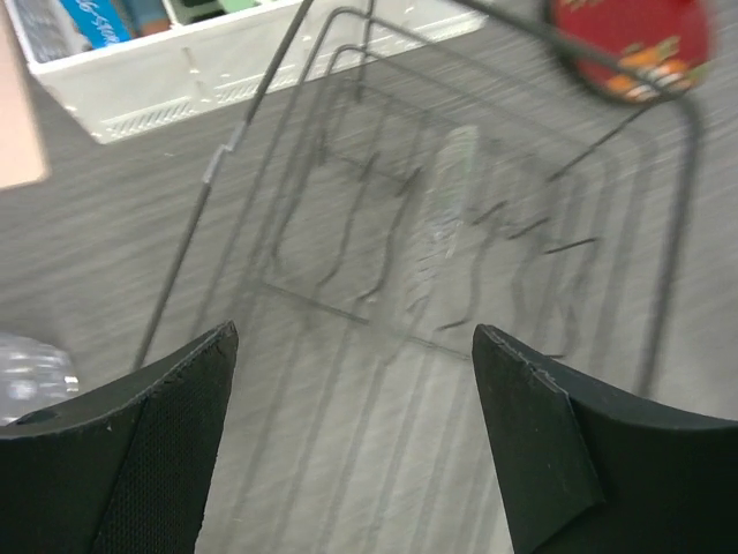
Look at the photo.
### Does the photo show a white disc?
no

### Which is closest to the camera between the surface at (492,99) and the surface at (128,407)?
the surface at (128,407)

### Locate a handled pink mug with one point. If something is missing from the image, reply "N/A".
N/A

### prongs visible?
yes

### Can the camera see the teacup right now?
no

